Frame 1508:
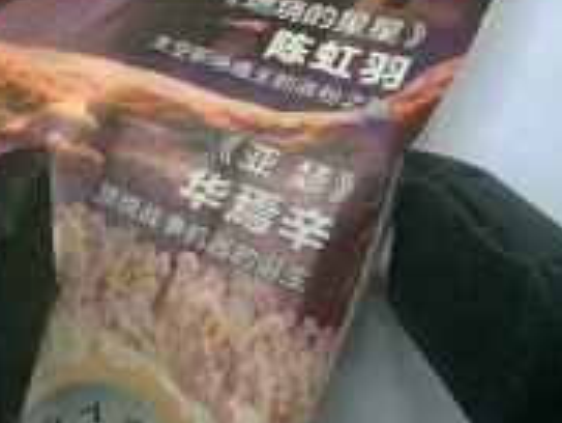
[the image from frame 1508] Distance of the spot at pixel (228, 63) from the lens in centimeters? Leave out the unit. 10.7
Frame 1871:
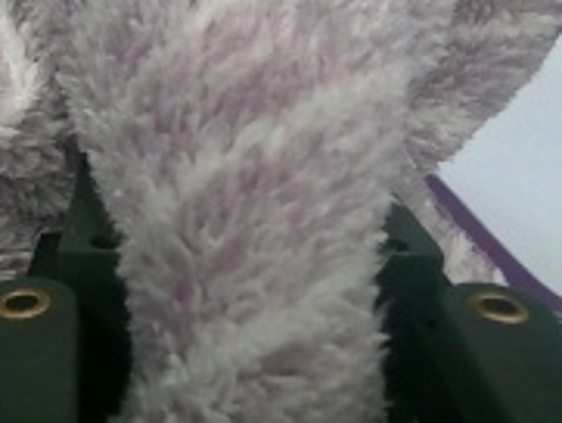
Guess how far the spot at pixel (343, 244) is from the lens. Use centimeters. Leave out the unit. 7.0
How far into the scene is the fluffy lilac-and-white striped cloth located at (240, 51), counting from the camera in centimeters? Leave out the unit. 6.6
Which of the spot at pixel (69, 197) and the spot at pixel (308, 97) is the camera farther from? spot at pixel (69, 197)
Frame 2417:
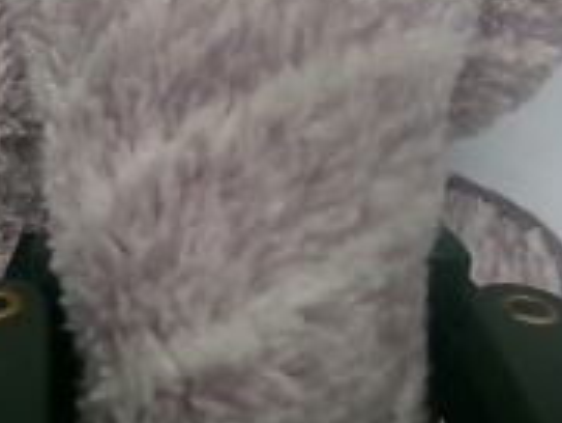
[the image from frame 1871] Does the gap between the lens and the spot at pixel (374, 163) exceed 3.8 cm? Yes
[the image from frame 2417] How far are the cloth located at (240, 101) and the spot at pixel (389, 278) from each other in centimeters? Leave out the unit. 2.2
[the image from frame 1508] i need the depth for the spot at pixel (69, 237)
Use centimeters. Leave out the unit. 9.4
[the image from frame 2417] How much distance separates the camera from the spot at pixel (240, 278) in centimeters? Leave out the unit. 6.1
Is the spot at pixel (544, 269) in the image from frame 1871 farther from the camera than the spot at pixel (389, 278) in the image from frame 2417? Yes
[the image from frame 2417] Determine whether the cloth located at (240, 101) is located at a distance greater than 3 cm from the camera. Yes
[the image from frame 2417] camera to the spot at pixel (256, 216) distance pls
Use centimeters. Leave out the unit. 6.1
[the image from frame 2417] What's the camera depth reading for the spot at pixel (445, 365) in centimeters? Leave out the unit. 7.7
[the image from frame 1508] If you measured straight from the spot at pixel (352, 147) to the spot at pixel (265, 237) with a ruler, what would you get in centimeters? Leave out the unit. 1.8
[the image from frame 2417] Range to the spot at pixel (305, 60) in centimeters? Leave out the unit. 6.2
